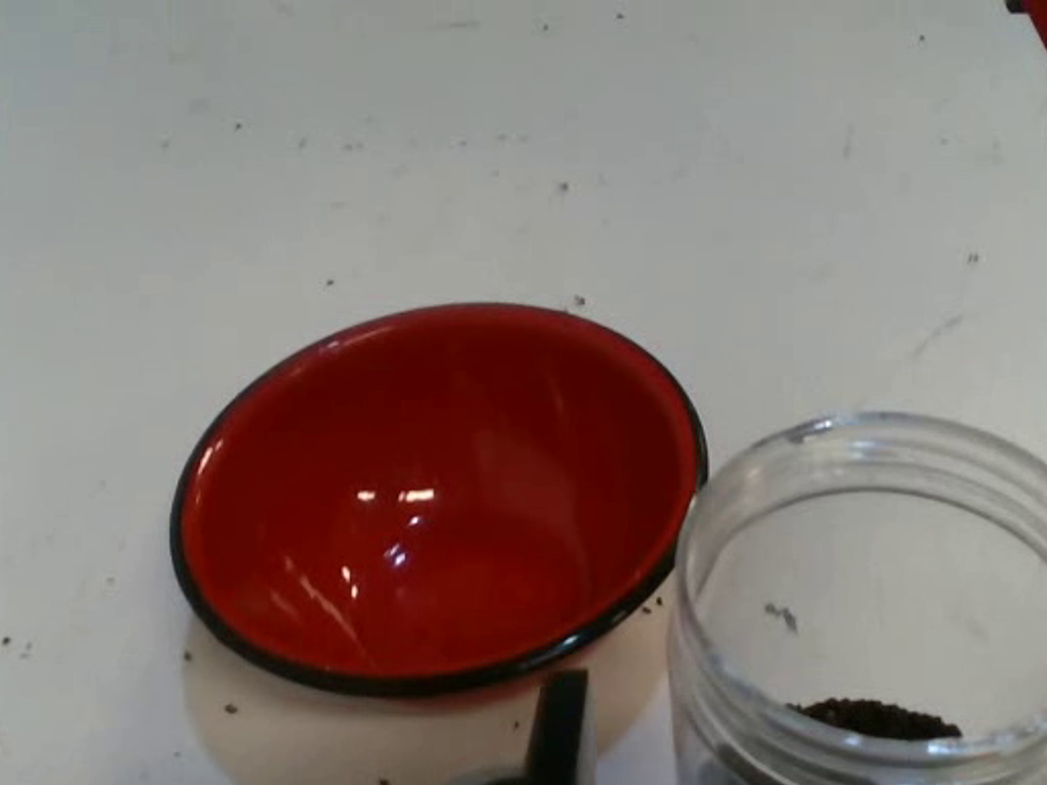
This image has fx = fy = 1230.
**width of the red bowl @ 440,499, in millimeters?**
151

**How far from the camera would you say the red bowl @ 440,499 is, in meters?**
0.420

